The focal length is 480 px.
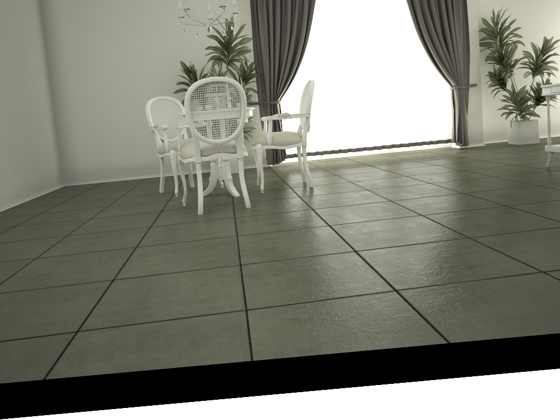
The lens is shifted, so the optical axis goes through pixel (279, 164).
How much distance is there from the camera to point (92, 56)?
6836mm

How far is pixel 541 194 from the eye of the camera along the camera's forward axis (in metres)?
3.46

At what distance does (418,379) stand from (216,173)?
3.53 m

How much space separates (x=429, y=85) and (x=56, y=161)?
554 cm

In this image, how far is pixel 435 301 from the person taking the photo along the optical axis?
1.75 m

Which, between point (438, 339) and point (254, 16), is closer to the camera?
point (438, 339)

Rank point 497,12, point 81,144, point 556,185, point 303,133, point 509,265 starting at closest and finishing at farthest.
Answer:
point 509,265 → point 556,185 → point 303,133 → point 81,144 → point 497,12

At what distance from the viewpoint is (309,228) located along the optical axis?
119 inches

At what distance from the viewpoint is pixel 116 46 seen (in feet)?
22.5

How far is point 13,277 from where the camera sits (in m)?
2.52

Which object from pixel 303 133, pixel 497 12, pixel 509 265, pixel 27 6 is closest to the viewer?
pixel 509 265

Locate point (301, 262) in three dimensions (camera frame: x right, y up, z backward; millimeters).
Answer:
(105, -478, -2356)

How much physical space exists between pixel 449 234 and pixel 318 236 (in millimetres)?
723

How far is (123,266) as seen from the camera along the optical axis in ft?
8.39

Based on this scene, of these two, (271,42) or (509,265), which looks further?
(271,42)

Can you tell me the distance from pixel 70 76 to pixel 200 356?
20.5 ft

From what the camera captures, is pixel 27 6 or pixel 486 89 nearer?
pixel 27 6

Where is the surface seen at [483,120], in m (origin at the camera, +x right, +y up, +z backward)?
(3.33, 0.72, -7.91)

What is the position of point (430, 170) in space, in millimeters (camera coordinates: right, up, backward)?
(1624, -71, -5222)

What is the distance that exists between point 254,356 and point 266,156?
5777 mm

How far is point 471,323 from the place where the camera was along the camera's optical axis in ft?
5.09

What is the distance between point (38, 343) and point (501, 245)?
204cm

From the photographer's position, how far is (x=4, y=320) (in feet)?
6.31
